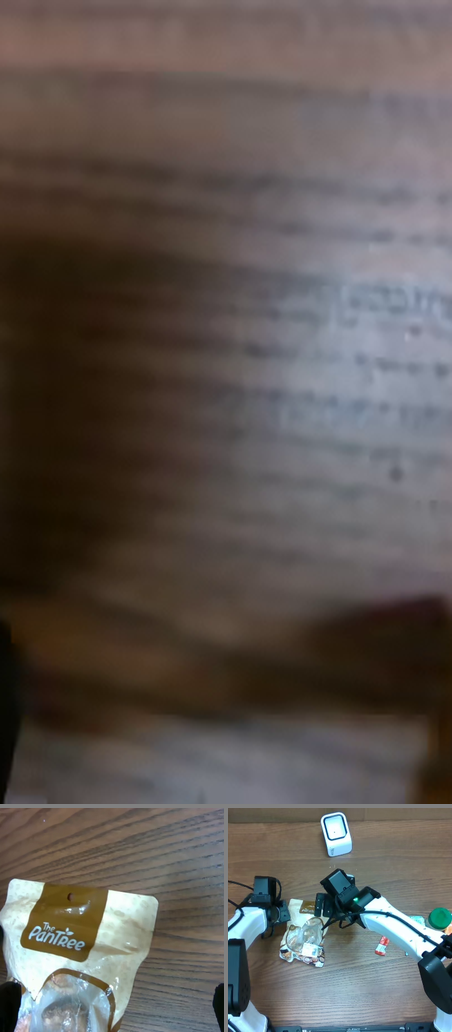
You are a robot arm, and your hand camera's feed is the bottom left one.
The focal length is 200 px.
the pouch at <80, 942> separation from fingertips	8.3 centimetres
